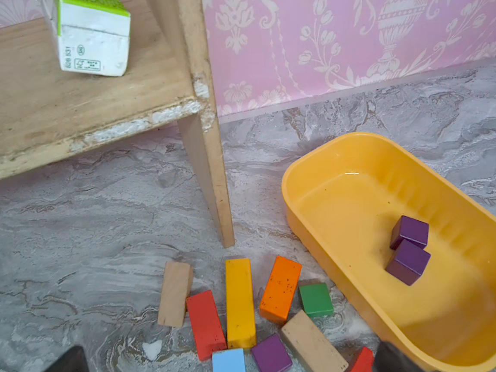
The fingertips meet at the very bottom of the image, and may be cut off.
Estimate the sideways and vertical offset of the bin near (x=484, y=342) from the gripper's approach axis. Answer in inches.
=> 8.9 in to the right and 5.5 in down
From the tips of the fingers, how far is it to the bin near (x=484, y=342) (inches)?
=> 11.3 in
